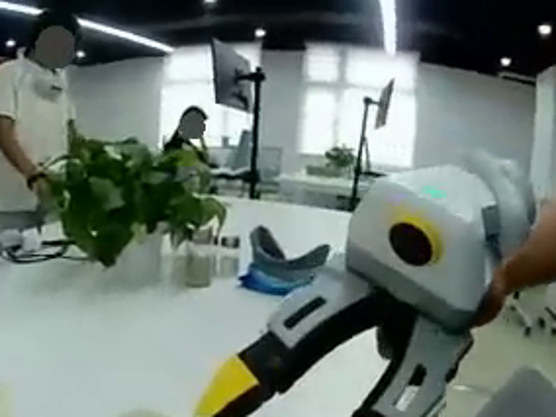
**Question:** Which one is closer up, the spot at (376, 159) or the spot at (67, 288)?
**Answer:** The spot at (67, 288)

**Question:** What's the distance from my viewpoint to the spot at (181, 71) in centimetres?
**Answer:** 602.6 centimeters

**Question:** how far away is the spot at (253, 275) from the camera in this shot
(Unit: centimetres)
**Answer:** 86.5 centimeters

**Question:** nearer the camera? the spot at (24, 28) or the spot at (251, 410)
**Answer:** The spot at (251, 410)

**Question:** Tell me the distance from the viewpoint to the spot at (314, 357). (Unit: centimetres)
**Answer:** 21.0 centimeters

